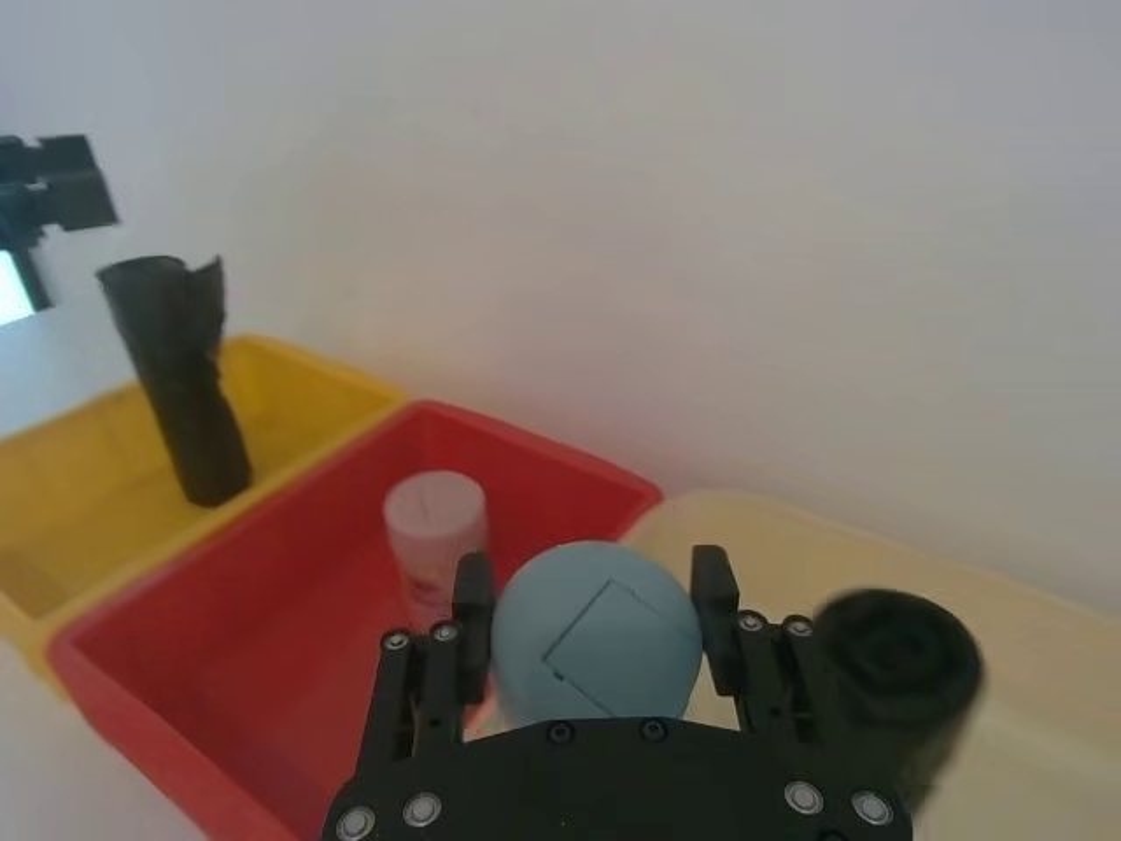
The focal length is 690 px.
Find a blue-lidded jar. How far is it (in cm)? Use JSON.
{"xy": [592, 635], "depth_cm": 15.2}
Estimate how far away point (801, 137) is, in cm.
32.0
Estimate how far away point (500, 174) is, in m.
0.42
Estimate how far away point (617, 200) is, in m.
0.38
